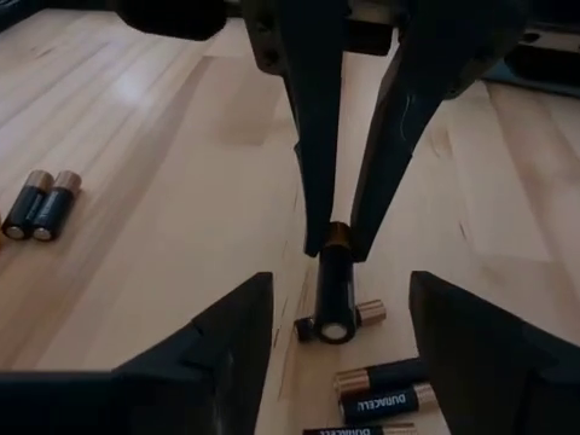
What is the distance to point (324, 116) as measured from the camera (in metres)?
0.111

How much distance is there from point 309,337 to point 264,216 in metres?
0.084

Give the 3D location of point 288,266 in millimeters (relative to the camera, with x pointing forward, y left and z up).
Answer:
(209, 1, -26)

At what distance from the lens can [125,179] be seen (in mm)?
264

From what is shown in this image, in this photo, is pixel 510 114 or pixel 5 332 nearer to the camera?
pixel 5 332

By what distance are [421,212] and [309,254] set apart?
0.463 feet

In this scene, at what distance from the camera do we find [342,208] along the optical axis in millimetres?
241

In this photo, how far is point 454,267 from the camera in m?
0.207

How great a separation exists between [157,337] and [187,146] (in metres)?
0.153

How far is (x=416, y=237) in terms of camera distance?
0.733 ft

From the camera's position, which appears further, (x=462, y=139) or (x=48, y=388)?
(x=462, y=139)

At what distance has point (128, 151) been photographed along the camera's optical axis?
286mm

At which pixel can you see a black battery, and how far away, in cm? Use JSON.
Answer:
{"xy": [332, 284], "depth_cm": 10.6}

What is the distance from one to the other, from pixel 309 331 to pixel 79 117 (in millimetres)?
266

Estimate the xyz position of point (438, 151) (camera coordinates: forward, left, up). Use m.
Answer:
(0.283, -0.109, 0.048)

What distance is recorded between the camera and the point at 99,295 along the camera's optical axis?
0.198 meters

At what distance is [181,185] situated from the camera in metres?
0.259

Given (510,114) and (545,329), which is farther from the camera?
(510,114)
